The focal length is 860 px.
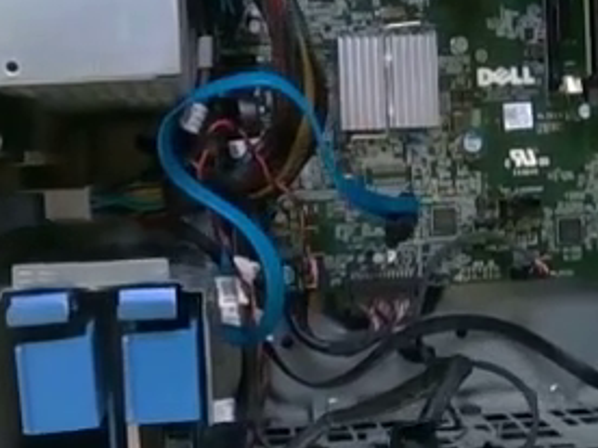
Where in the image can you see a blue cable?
[165, 146]

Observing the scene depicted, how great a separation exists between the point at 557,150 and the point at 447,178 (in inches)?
2.07

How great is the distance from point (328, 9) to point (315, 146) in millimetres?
83

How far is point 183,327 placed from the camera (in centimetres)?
24.5

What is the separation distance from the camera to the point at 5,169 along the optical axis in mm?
265

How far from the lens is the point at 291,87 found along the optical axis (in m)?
0.269

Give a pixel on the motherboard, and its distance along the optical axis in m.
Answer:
(577,187), 0.397 m

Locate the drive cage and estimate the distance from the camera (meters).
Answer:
[531,438], 0.356 meters

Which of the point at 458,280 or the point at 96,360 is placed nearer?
the point at 96,360

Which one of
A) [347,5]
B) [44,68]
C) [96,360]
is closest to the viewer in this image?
[44,68]

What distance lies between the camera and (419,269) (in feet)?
1.276

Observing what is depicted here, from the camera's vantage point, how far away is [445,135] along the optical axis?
387 mm

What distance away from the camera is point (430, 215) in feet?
1.274

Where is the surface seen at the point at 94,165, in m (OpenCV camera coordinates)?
(-0.088, -0.025, 0.365)

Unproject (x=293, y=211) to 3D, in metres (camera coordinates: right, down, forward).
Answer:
(-0.003, -0.006, 0.380)

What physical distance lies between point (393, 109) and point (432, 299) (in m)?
0.090

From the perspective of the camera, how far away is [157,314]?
0.781ft

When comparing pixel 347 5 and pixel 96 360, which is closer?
pixel 96 360

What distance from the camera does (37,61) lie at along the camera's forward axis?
0.740 feet

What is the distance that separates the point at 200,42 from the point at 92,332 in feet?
0.504
